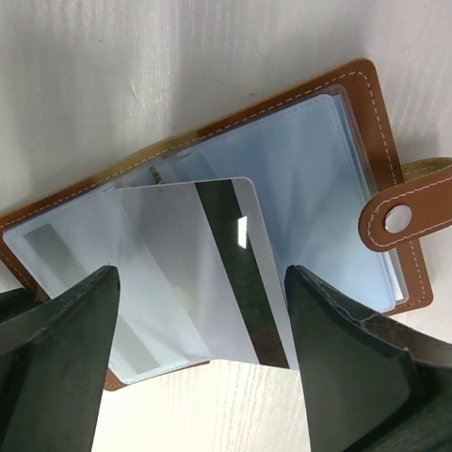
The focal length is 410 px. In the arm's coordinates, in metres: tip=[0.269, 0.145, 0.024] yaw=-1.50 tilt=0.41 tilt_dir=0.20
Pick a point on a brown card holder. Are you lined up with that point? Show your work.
Brown card holder: at (419, 185)
Where the gripper would land: (201, 266)
Offset right in the image ≈ 0.071 m
Offset up in the image ≈ 0.036 m
Image right, in the arm's axes = (cos(yaw), sin(yaw)) = (cos(-1.50), sin(-1.50)) = (0.071, -0.997)
Image up, in the arm's axes = (-sin(yaw), cos(yaw)) = (0.997, 0.071)
Move = offset right · image right + offset up · image up = 0.071 · (0.071, -0.997) + 0.036 · (0.997, 0.071) = (0.041, -0.068) m
Target = tip + move = (0.269, 0.145) + (0.041, -0.068) = (0.310, 0.077) m
Length of the move = √(0.041² + (-0.068)²) = 0.079 m
Lined up (within 0.02 m)? 0.079 ≥ 0.02, so no
